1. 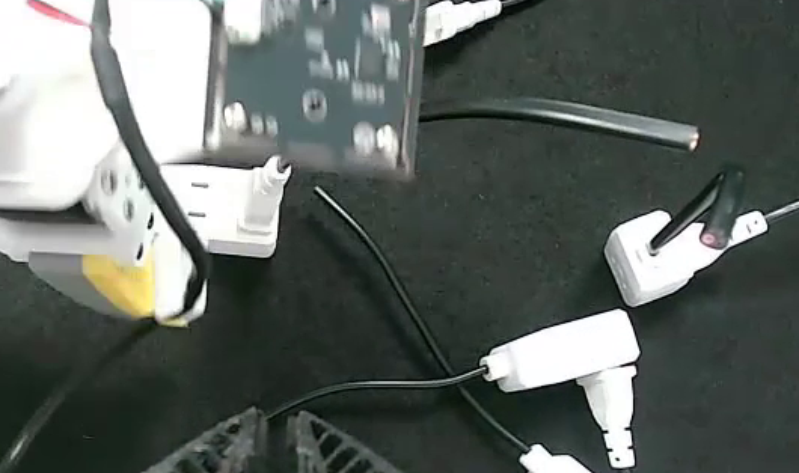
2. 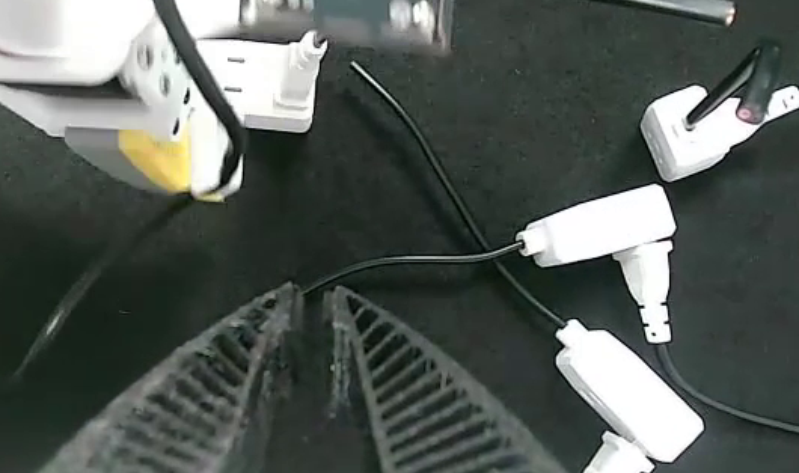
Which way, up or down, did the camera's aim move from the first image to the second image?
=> down
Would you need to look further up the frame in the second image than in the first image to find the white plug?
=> yes
